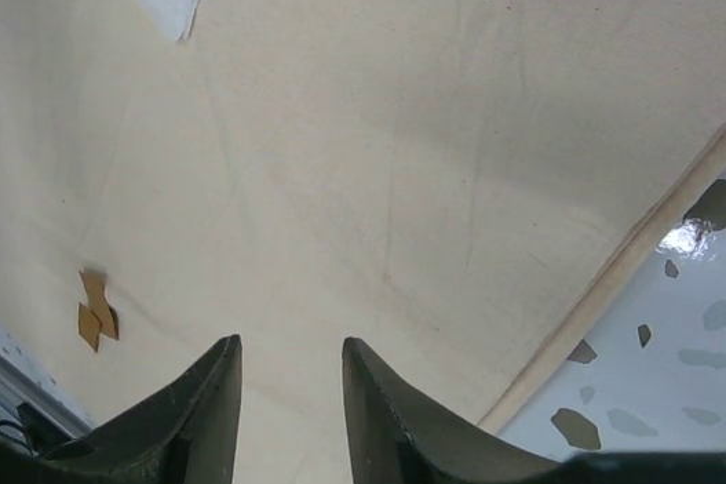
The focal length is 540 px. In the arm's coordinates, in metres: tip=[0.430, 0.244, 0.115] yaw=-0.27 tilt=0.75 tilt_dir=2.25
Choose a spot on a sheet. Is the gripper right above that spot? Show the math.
Sheet: at (402, 148)
Where the gripper would land: (437, 239)
Offset right in the image ≈ -0.018 m
Offset up in the image ≈ 0.034 m
Image right, in the arm's axes = (cos(yaw), sin(yaw)) = (cos(-0.27), sin(-0.27)) = (0.964, -0.267)
Image up, in the arm's axes = (-sin(yaw), cos(yaw)) = (0.267, 0.964)
Move = offset right × image right + offset up × image up = -0.018 × (0.964, -0.267) + 0.034 × (0.267, 0.964) = (-0.008, 0.038) m
Goal = tip + move = (0.430, 0.244) + (-0.008, 0.038) = (0.422, 0.282) m
Distance to move = √((-0.008)² + 0.038²) = 0.039 m
Lined up (within 0.02 m)? 0.039 ≥ 0.02, so no
